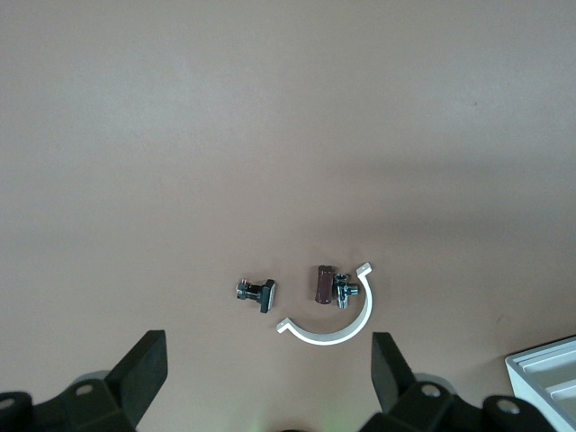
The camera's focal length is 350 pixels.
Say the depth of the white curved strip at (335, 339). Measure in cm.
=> 61.9cm, roughly.
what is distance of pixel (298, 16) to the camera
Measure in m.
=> Close to 0.510m.
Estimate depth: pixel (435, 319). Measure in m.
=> I'd estimate 0.629m.
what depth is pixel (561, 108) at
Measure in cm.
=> Approximately 54.0cm.
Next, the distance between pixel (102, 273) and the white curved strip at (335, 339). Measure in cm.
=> 42.8cm or so.
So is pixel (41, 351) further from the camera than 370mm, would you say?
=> Yes.
